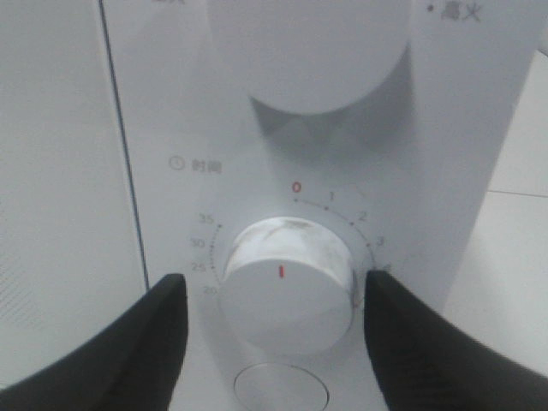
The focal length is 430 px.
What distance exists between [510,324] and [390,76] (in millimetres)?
226

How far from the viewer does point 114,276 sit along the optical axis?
13.5 centimetres

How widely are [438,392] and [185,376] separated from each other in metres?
0.11

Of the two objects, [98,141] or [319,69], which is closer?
[319,69]

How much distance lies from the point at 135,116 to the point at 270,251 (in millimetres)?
47

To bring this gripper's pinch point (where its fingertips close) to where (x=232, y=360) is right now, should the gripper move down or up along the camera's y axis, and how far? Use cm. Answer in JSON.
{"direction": "down", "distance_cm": 2.8}

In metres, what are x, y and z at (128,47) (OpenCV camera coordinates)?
(-0.032, -0.032, 0.096)

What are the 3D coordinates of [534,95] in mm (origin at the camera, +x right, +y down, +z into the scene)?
(363, -132, 603)

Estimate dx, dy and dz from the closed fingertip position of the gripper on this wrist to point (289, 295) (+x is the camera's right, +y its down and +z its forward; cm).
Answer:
(0.4, -0.5, -1.2)

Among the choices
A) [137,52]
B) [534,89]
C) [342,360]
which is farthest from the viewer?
[534,89]

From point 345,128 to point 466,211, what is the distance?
0.04m

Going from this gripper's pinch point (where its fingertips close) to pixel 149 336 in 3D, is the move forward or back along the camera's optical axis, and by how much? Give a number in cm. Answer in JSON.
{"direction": "back", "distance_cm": 2.8}

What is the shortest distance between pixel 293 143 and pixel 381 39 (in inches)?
1.39

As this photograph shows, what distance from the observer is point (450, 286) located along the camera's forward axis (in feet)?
0.40

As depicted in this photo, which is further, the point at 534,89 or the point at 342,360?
the point at 534,89

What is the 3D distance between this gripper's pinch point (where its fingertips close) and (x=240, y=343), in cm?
3.4

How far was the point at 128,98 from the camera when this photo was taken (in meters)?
0.10

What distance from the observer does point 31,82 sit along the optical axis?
10.4cm

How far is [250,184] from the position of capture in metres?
0.11

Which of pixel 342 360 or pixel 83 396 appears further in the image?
pixel 342 360

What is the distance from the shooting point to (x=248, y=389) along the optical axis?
0.16 metres

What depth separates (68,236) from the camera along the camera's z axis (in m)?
0.13

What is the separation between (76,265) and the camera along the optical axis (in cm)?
13.4

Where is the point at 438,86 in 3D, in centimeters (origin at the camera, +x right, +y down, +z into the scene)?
(3.5, -2.2, 9.3)

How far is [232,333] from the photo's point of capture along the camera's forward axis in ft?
0.47

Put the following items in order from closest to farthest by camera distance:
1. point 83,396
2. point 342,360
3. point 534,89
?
point 83,396, point 342,360, point 534,89

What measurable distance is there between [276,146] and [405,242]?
4.4cm
